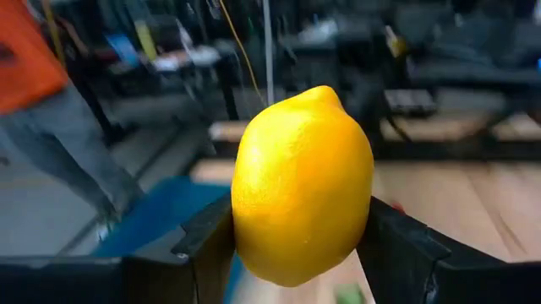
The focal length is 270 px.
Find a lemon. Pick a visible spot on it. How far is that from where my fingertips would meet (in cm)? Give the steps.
Where the fingertips would meet: pixel (298, 202), depth ≈ 11.0 cm
Lemon: pixel (301, 185), depth ≈ 7.8 cm
Ahead = object depth - fingertip depth = 7.8 - 11.0 = -3.2 cm
Right of the fingertips ≈ -0.2 cm
Down from the fingertips ≈ -1.0 cm
Total distance = sqrt(ahead^2 + right^2 + down^2) = sqrt((-3.2)^2 + (-0.2)^2 + (-1.0)^2) = 3.4 cm
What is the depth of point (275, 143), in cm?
8.1
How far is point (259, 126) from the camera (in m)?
0.087
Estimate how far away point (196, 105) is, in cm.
318.4
